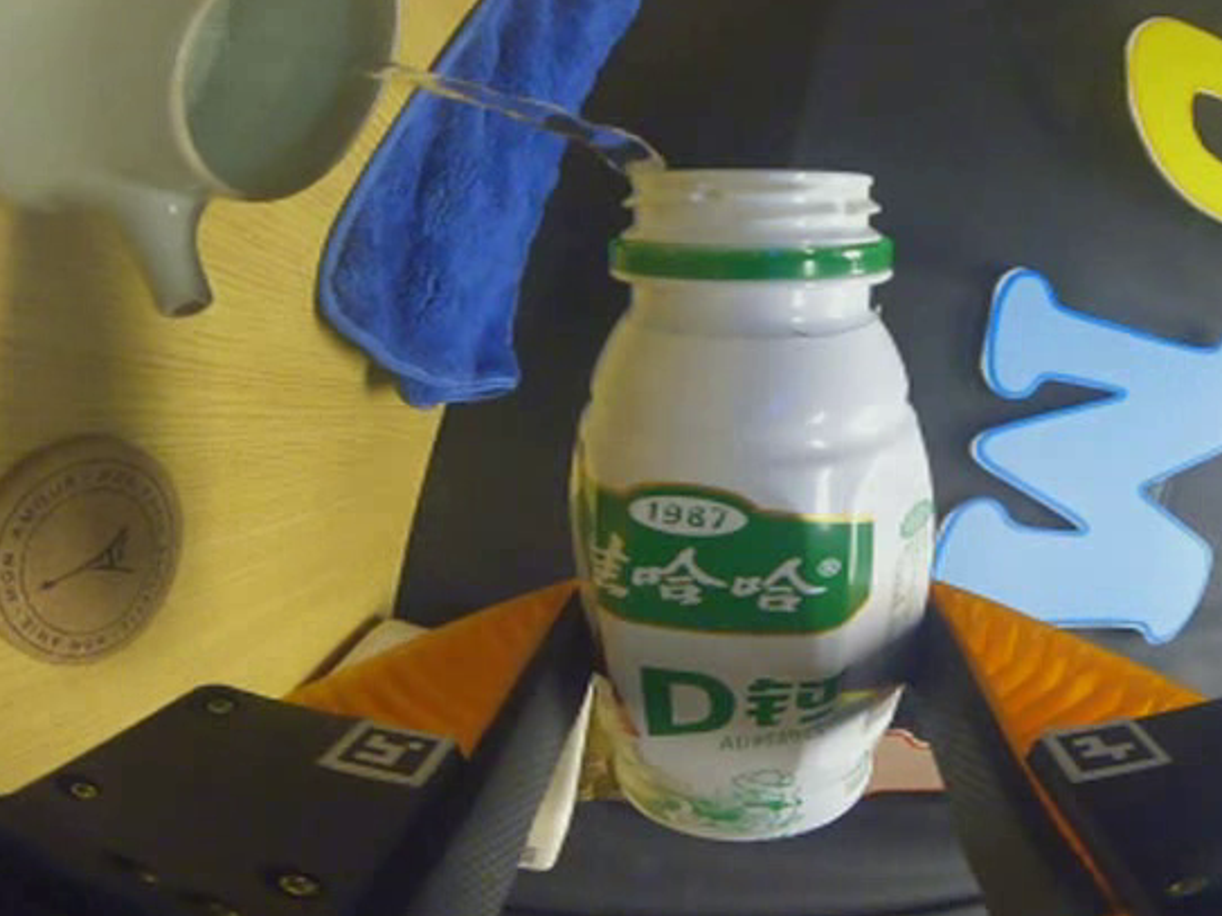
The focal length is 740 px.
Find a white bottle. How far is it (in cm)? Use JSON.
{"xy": [752, 514], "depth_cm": 9.9}
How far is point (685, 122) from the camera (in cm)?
56.0
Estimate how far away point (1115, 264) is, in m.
0.52
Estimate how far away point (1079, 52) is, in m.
0.56
